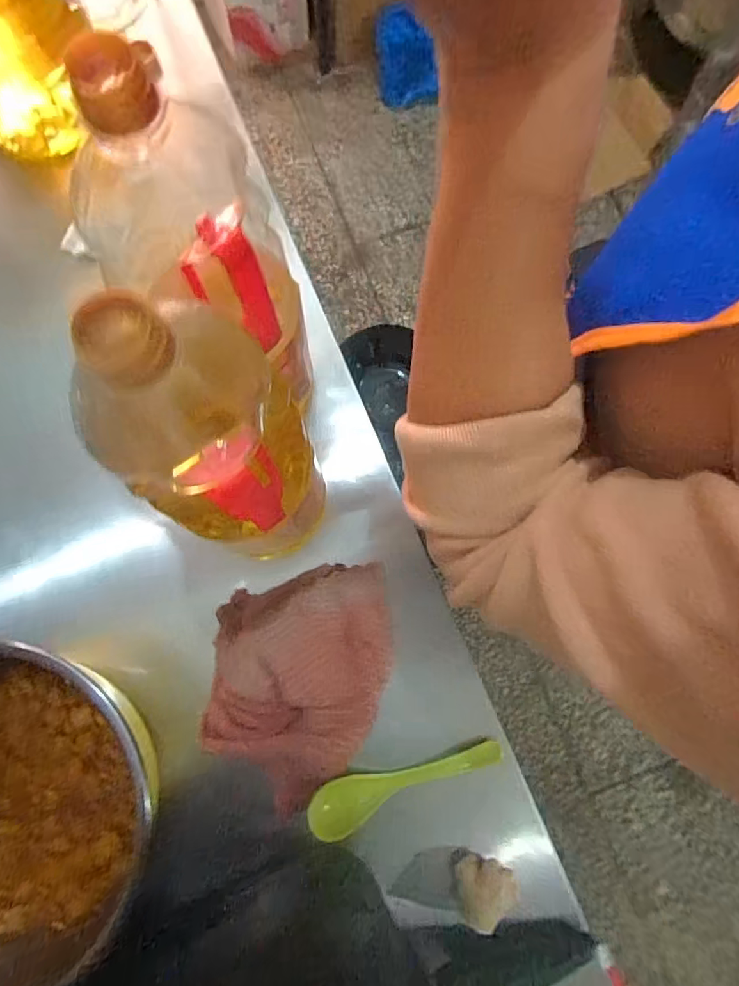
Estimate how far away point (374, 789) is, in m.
0.390
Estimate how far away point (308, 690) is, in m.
0.398
